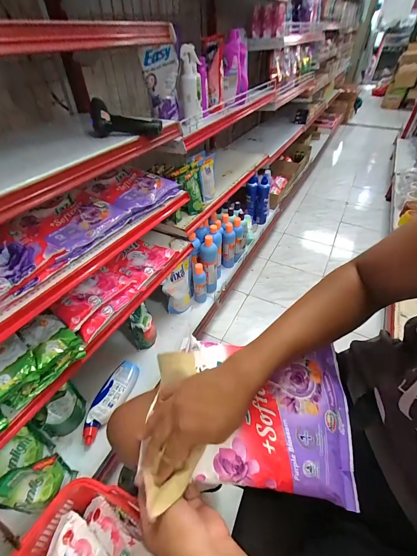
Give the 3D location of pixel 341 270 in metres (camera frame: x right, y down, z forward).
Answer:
(0.192, -0.011, 0.382)

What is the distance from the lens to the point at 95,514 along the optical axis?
62.6 centimetres

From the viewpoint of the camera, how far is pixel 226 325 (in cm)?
115.1

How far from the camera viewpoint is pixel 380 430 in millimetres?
320

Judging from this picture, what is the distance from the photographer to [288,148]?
195.2 cm

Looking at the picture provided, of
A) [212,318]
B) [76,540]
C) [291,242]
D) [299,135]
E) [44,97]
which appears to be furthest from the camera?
[299,135]

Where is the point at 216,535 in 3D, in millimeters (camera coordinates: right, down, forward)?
(8, 275, 282)

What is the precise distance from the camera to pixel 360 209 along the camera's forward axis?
6.124ft

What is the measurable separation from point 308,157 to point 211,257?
161.7 cm

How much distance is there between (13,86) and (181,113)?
1.506 ft

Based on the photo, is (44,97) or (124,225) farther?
(44,97)

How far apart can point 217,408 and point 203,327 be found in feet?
2.61

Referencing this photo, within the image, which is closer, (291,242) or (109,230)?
(109,230)

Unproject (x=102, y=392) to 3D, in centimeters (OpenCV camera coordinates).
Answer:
(-32.5, 34.8, 80.7)

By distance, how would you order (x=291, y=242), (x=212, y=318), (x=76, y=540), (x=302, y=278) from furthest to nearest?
1. (x=291, y=242)
2. (x=302, y=278)
3. (x=212, y=318)
4. (x=76, y=540)

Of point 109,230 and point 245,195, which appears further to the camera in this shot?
point 245,195

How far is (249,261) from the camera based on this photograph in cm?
141.3

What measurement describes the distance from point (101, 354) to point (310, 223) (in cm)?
146.1

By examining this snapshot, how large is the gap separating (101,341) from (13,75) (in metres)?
0.73

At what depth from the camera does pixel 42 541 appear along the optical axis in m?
0.56

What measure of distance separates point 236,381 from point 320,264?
1.28 meters

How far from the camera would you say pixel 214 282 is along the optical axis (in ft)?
3.73

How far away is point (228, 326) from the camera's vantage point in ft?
3.76
